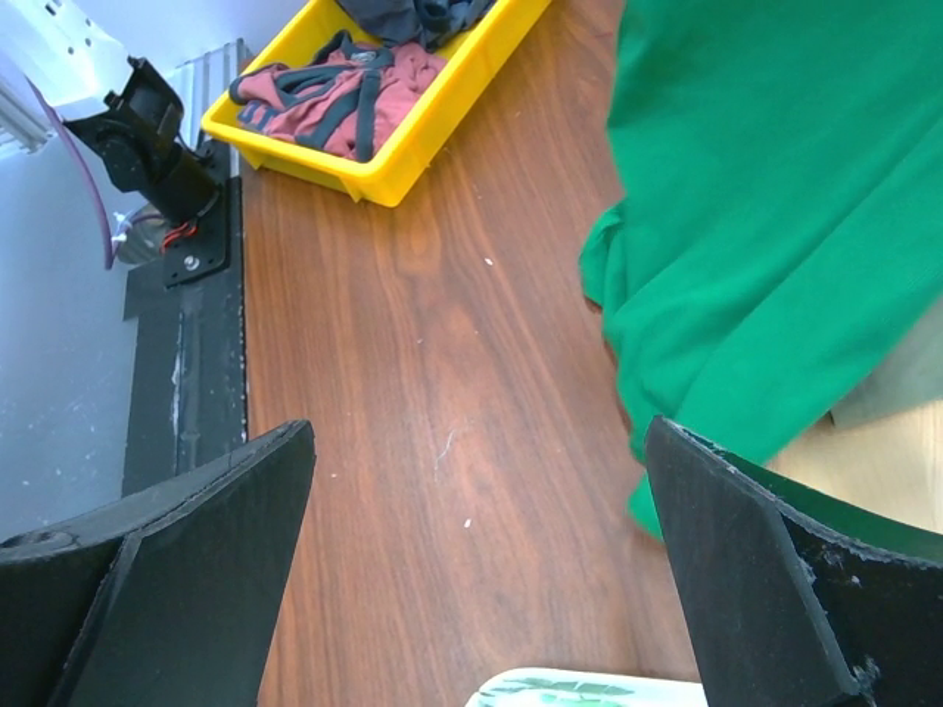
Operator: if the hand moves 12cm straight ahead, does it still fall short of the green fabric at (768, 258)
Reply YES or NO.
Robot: YES.
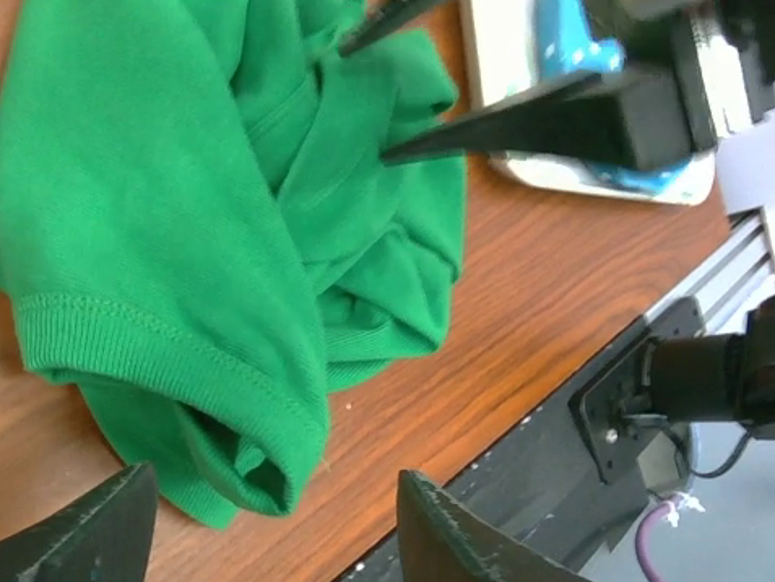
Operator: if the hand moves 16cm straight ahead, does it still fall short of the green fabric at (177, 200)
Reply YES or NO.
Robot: NO.
